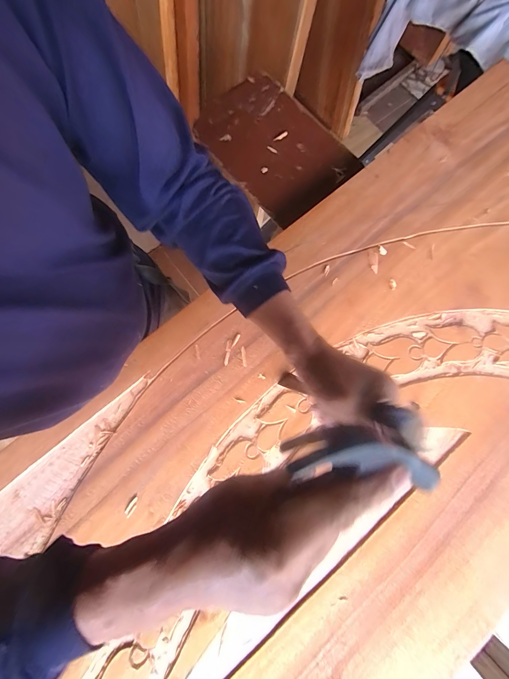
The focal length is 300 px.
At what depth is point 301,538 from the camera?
17.9cm

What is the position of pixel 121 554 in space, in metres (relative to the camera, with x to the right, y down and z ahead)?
(-0.091, 0.147, 0.204)

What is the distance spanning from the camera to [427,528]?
0.401 m

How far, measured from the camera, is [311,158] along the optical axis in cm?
53.8

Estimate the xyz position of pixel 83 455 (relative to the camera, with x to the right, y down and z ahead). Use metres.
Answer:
(-0.236, 0.160, 0.410)

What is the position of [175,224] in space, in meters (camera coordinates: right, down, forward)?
(-0.087, -0.127, 0.328)

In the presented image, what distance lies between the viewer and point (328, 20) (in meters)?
1.108

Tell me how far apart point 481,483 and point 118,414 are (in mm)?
516

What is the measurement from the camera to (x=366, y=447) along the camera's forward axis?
182mm

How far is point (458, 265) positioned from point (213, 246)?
0.403 metres

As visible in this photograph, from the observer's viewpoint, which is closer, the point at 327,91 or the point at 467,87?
the point at 467,87

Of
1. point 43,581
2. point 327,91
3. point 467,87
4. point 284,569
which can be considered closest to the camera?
point 284,569

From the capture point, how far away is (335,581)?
388 millimetres

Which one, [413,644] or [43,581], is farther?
[413,644]

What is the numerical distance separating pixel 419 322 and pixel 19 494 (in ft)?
2.024

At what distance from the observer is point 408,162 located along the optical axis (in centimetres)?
49.9

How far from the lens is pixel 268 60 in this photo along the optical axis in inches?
29.83

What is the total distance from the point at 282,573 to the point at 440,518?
34.3 cm

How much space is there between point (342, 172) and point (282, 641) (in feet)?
2.314

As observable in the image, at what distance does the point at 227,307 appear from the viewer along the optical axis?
1.456 feet

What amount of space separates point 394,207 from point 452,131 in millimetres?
181

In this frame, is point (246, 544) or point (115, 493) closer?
point (246, 544)

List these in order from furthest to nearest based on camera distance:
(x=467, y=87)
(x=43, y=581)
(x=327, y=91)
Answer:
(x=327, y=91) > (x=467, y=87) > (x=43, y=581)
